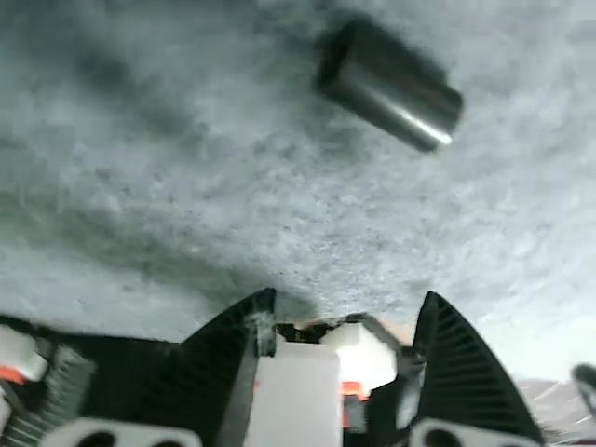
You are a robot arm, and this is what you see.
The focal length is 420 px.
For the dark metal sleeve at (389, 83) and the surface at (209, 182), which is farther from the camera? the surface at (209, 182)
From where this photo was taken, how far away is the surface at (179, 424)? approx. 0.08 m
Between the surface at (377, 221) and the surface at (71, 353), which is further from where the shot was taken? the surface at (71, 353)
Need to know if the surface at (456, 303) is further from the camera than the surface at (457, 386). yes
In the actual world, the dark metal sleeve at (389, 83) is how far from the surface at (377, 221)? approx. 0.07 m
